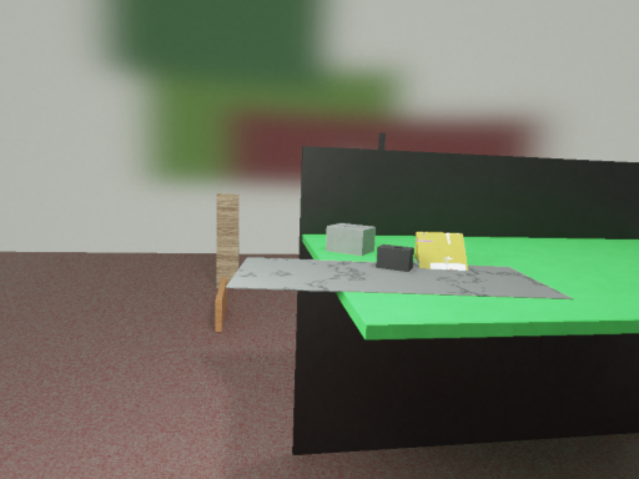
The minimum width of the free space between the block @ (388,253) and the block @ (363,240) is 10.8 cm.
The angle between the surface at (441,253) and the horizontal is 52°.
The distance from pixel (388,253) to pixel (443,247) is 16.4 cm.
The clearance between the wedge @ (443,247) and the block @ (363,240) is 14.8 cm.
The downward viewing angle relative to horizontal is 10°.
